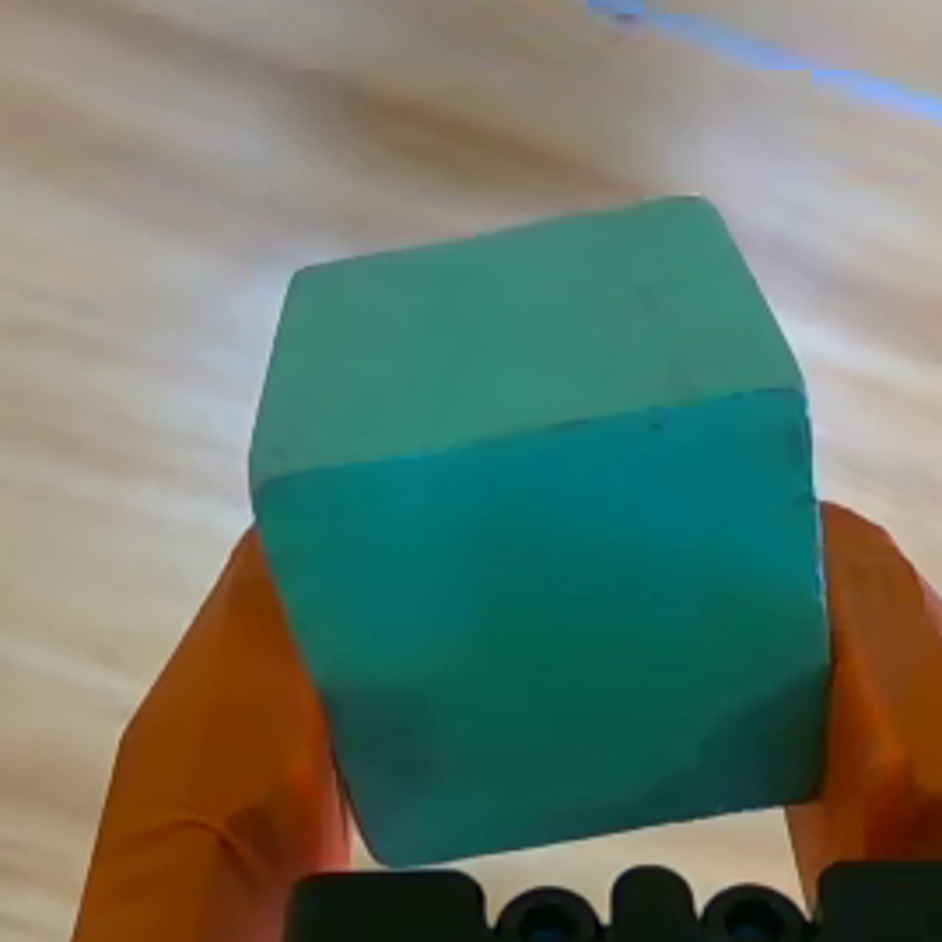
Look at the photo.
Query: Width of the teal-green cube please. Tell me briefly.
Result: Just about 42 mm.
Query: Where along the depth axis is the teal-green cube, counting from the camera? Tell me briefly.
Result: About 105 mm.
